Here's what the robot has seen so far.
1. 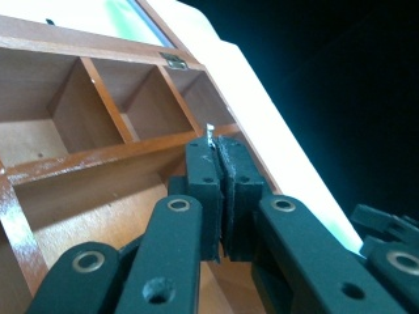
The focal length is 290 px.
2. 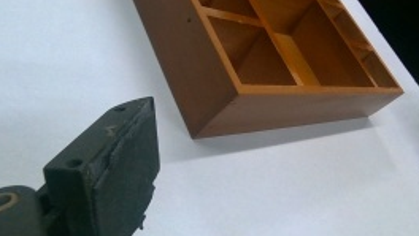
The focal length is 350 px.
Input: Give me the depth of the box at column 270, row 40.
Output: ~9.7 inches
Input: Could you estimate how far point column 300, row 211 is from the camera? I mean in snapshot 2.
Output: ~9.3 inches
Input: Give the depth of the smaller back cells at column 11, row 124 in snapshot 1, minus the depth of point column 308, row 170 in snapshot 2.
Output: -4.5 inches
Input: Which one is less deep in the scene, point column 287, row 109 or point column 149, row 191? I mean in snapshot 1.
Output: Point column 149, row 191
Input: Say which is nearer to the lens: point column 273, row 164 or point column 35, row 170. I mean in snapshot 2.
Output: Point column 35, row 170
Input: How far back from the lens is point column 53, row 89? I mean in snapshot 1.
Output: ~6.2 inches
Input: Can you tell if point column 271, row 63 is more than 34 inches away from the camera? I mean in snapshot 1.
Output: Yep
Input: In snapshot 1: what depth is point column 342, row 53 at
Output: ~40.6 inches
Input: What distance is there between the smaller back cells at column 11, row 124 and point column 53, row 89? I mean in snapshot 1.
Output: ~1.2 inches
